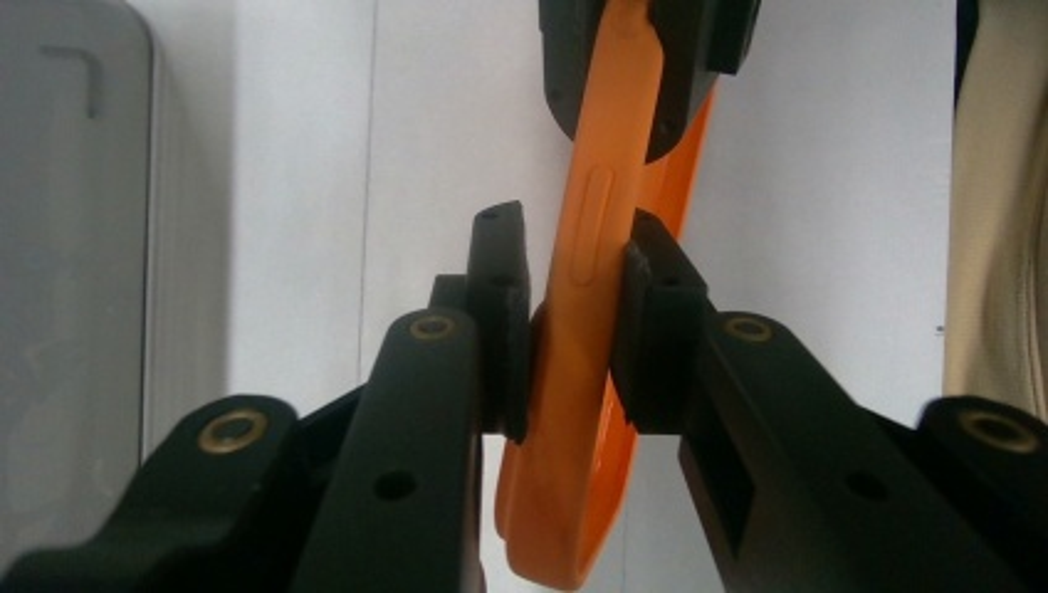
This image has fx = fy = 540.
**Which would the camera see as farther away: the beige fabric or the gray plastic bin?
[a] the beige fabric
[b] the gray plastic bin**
a

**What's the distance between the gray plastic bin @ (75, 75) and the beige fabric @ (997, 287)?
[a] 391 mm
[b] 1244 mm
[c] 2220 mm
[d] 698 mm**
a

